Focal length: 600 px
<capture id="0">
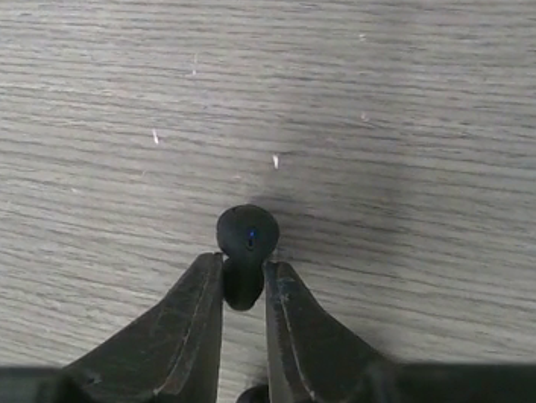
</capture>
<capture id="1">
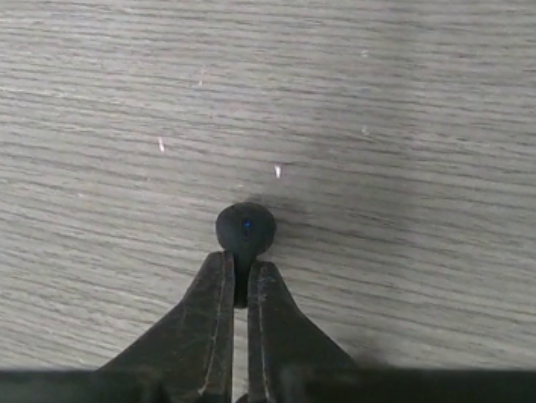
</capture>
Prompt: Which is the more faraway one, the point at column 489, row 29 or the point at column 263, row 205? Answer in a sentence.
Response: Looking at the point at column 489, row 29 and the point at column 263, row 205, the one further back is the point at column 263, row 205.

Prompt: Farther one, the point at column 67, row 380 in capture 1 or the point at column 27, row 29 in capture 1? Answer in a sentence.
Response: Of the point at column 67, row 380 in capture 1 and the point at column 27, row 29 in capture 1, the one with the larger depth is the point at column 27, row 29 in capture 1.

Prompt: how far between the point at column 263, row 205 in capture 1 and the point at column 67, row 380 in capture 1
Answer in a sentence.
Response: The real-world distance between the point at column 263, row 205 in capture 1 and the point at column 67, row 380 in capture 1 is approximately 0.125 m.

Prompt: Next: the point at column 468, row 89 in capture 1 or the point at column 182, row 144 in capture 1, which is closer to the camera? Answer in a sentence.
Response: Of the point at column 468, row 89 in capture 1 and the point at column 182, row 144 in capture 1, the lower depth value goes to the point at column 468, row 89 in capture 1.

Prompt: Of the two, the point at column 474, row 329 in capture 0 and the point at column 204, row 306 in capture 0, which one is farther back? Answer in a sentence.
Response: Comparing the point at column 474, row 329 in capture 0 with the point at column 204, row 306 in capture 0, the object at greater depth is the point at column 474, row 329 in capture 0.

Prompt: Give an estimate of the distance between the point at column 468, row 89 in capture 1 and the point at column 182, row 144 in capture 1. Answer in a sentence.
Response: The point at column 468, row 89 in capture 1 and the point at column 182, row 144 in capture 1 sit about 0.074 m from each other.

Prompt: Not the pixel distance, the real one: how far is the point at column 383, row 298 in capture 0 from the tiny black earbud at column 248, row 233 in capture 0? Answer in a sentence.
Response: The vector from the point at column 383, row 298 in capture 0 to the tiny black earbud at column 248, row 233 in capture 0 has a length of 0.037 m.

